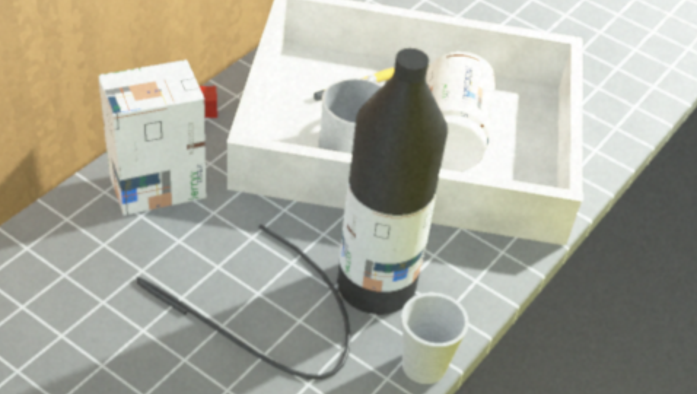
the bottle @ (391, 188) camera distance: 100.4 centimeters.
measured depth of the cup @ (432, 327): 109.0 centimeters.
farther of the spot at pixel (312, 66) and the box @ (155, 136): The spot at pixel (312, 66).
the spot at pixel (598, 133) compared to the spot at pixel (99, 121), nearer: The spot at pixel (598, 133).
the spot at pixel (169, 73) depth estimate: 115.5 centimeters.
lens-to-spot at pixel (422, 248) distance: 109.5 centimeters.
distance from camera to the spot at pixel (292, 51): 143.6 centimeters.
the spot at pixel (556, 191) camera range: 118.7 centimeters.
